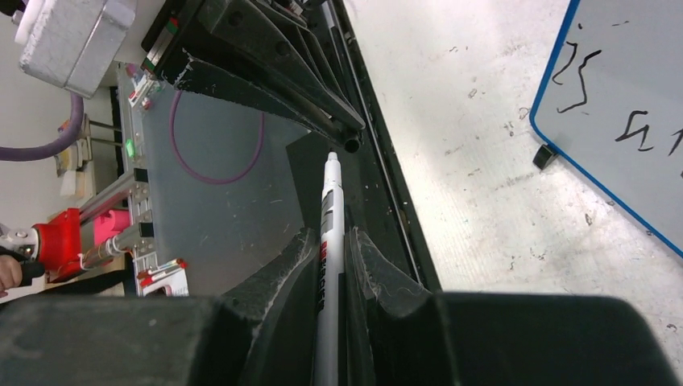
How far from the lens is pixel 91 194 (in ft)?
6.143

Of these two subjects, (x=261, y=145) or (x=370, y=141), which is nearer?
(x=370, y=141)

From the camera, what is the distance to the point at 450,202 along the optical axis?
394mm

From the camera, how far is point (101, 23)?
0.121 metres

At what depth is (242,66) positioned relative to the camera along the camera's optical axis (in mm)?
195

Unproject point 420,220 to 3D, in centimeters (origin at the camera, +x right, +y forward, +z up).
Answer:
(9.5, 41.1, -3.3)

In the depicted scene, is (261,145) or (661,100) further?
(261,145)

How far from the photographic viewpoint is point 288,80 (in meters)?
0.204

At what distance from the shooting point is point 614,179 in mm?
284

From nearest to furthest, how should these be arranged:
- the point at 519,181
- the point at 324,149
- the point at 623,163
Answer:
the point at 623,163 → the point at 519,181 → the point at 324,149

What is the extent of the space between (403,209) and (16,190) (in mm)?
2366

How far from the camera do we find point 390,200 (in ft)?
1.426

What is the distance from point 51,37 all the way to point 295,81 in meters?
0.114

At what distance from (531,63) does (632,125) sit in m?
0.160

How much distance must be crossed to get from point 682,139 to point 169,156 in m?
0.740

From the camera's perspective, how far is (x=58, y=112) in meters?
2.209

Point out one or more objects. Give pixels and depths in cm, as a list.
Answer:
- white marker [329,201]: 15.7 cm

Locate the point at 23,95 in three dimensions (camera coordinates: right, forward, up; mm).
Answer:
(-1921, 2105, 593)
